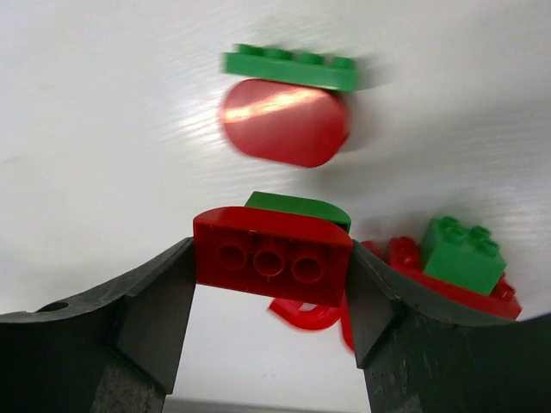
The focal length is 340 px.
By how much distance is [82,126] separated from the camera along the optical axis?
0.782 ft

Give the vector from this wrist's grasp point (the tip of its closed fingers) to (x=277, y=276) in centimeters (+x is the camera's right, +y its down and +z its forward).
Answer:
(0.4, 1.0, -1.2)

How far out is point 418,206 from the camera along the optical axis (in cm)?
18.7

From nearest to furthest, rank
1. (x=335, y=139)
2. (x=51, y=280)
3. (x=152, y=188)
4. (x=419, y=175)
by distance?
(x=335, y=139)
(x=419, y=175)
(x=152, y=188)
(x=51, y=280)

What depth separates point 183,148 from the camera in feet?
0.721

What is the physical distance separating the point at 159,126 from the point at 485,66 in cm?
18.7

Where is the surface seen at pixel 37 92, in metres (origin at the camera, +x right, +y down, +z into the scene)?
(-0.177, -0.081, 0.241)

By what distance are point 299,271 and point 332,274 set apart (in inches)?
0.53

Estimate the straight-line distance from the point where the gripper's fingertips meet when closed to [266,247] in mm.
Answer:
22

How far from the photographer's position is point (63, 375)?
60mm

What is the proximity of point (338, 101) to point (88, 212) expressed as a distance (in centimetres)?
21.5

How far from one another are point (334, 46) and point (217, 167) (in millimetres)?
100

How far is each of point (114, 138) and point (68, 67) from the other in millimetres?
55

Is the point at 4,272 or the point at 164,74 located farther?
the point at 4,272

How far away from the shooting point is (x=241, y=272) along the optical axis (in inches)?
5.47

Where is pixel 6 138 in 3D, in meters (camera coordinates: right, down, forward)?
(-0.219, -0.052, 0.264)

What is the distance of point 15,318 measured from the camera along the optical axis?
5.7cm

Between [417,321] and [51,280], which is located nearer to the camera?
[417,321]

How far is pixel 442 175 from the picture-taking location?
0.587 ft

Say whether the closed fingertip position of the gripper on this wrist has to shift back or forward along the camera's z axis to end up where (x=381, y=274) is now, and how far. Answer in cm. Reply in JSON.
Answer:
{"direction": "back", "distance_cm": 4.9}

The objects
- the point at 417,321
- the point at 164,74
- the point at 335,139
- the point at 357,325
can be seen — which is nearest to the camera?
the point at 417,321

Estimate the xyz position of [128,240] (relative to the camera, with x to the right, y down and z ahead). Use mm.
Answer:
(-119, 28, 260)

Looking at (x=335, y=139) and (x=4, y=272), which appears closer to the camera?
(x=335, y=139)

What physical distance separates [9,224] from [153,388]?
287 millimetres

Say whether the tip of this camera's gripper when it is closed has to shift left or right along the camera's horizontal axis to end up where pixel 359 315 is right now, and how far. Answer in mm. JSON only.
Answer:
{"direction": "right", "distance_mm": 32}

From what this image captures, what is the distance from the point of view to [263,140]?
168 millimetres

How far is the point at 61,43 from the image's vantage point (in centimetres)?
22.2
